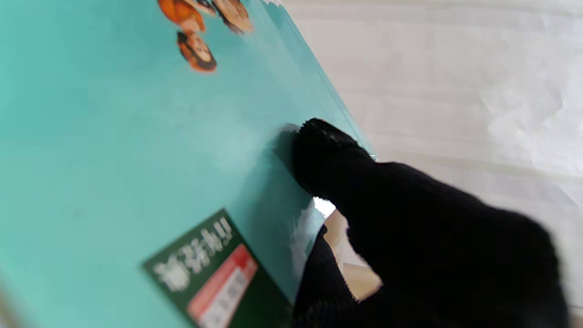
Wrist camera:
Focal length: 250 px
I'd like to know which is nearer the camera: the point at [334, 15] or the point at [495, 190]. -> point at [495, 190]
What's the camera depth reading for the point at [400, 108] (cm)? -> 51.8
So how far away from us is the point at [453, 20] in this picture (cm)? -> 53.3
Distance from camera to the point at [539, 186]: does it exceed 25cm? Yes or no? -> yes
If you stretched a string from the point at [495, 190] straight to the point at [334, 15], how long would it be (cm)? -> 51.8
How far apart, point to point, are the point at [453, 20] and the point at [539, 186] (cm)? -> 38.9
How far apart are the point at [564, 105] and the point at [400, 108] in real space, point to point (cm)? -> 31.1
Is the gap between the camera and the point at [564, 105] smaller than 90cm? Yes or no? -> yes
